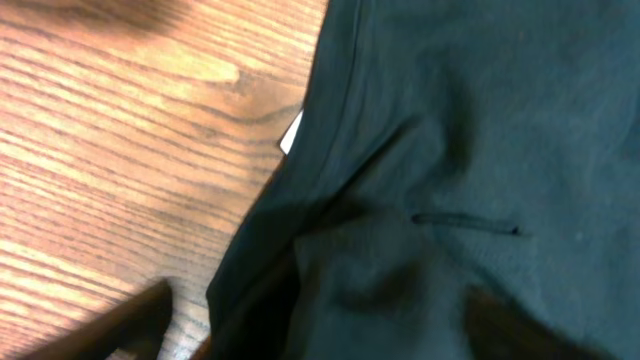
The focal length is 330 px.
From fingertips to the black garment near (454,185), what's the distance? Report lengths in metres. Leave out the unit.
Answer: 0.104
